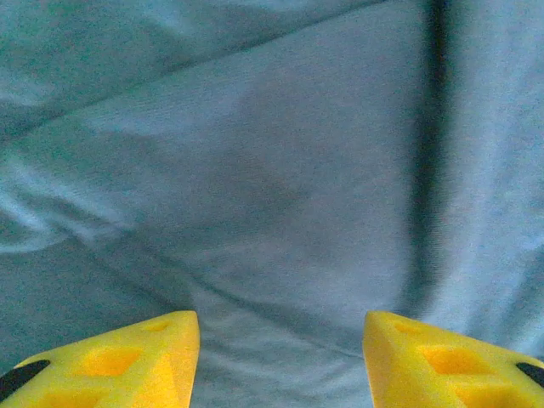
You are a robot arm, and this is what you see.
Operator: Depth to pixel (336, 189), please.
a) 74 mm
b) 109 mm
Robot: b)
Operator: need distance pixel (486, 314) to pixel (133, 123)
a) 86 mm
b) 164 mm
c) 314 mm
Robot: b)
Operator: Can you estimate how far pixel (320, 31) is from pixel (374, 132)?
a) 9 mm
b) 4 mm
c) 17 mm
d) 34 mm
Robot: d)
